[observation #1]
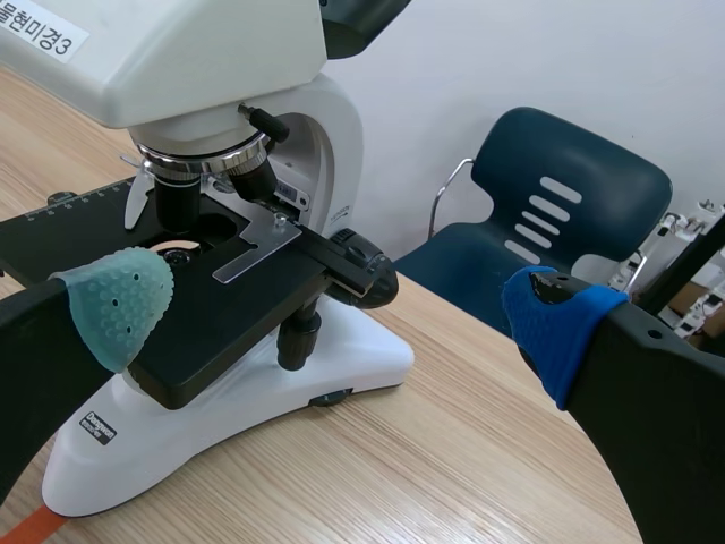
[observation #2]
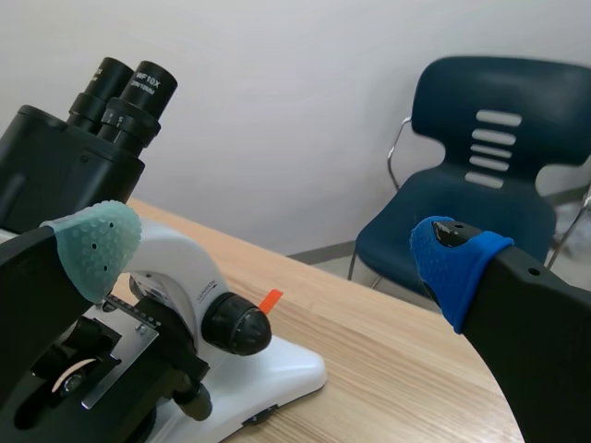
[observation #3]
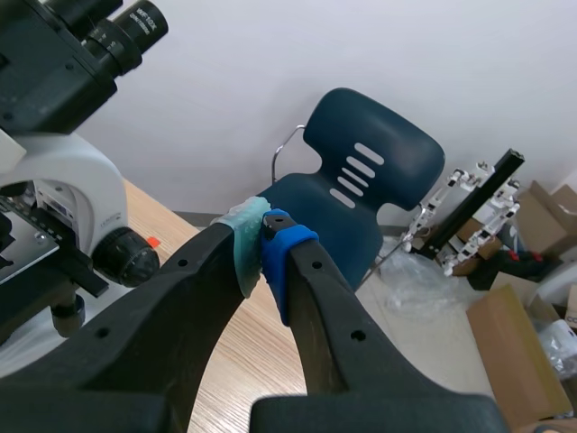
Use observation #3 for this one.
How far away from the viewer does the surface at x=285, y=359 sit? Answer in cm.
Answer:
It's 49.4 cm away.
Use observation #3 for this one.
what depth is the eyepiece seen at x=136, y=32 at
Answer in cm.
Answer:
Approximately 24.6 cm.
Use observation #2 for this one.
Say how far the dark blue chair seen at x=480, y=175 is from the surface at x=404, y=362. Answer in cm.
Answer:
About 86.2 cm, straight-line.
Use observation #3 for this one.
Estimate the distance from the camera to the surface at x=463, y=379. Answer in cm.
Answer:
About 149.7 cm.
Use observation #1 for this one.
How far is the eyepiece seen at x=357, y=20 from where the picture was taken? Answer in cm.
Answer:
The camera is 20.3 cm from the eyepiece seen at x=357, y=20.
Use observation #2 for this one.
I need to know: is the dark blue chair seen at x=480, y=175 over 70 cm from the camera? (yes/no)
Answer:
Yes
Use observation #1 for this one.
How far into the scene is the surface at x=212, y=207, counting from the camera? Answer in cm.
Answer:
I'd say 28.0 cm.
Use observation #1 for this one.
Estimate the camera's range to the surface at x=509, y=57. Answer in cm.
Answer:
I'd estimate 109.6 cm.
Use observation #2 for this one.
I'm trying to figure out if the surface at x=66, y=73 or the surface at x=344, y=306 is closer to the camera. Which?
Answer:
The closer one is the surface at x=344, y=306.
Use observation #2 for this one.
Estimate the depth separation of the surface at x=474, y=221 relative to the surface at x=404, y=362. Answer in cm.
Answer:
Around 56.9 cm deeper.
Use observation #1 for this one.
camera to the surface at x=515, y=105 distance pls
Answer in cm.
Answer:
Maybe 118.6 cm.
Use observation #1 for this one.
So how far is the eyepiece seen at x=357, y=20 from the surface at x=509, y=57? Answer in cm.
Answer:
Estimated: 104.7 cm.
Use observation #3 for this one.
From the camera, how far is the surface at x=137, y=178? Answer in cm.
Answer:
The depth is 132.0 cm.
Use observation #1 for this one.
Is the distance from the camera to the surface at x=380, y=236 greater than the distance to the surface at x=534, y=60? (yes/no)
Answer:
Yes
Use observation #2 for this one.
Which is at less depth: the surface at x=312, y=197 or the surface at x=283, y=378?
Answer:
the surface at x=283, y=378
